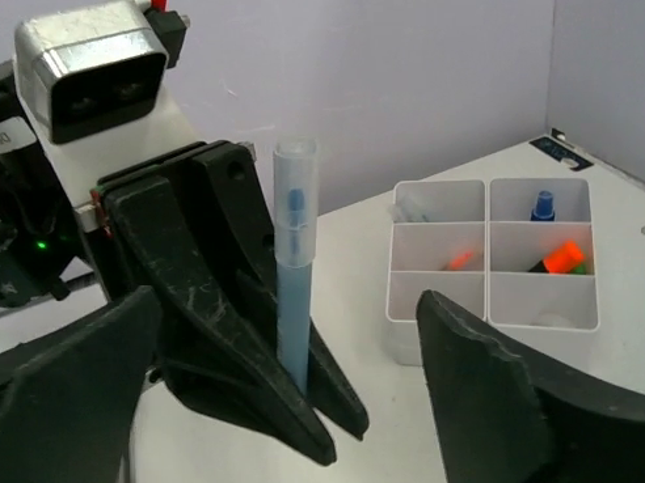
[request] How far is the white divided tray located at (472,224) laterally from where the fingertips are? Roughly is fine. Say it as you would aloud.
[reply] right: one hundred seventy millimetres
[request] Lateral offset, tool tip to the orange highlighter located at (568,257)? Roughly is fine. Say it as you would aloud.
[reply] right: two hundred fifty-one millimetres
